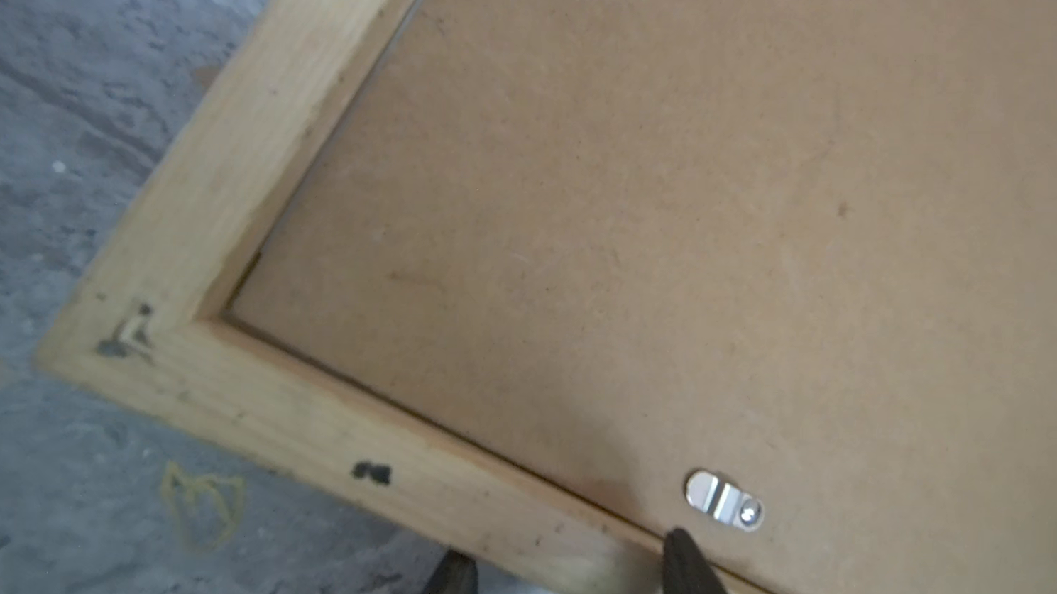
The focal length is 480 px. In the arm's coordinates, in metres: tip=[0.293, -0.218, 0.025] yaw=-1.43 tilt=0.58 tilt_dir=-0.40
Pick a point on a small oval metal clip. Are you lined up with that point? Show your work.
Small oval metal clip: at (723, 507)
Going straight down, the gripper lands at: (559, 557)
Gap right in the image ≈ 0.043 m
Gap up in the image ≈ 0.002 m
Image right, in the arm's axes = (cos(yaw), sin(yaw)) = (cos(-1.43), sin(-1.43)) = (0.140, -0.990)
Image up, in the arm's axes = (-sin(yaw), cos(yaw)) = (0.990, 0.140)
Move = gap right × image right + gap up × image up = 0.043 × (0.140, -0.990) + 0.002 × (0.990, 0.140) = (0.008, -0.042) m
New position = tip + move = (0.293, -0.218) + (0.008, -0.042) = (0.301, -0.260) m
Distance to move = √(0.008² + (-0.042)²) = 0.043 m
Lined up (within 0.02 m)? 0.043 ≥ 0.02, so no
